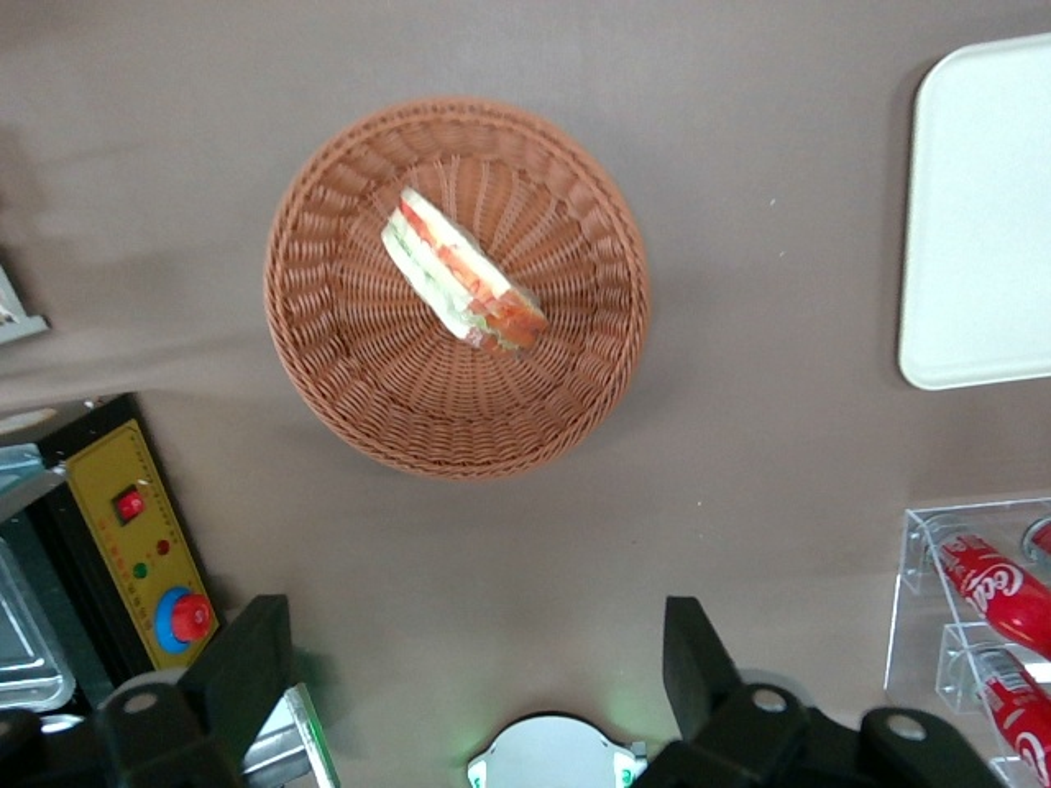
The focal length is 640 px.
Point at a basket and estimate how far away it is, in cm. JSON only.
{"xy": [380, 394], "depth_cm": 55.3}
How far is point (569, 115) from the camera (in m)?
0.49
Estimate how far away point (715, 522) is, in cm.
60.9
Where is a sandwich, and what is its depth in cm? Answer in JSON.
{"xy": [460, 270], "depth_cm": 42.6}
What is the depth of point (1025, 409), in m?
0.56
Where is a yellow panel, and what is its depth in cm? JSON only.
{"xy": [138, 542], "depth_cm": 54.6}
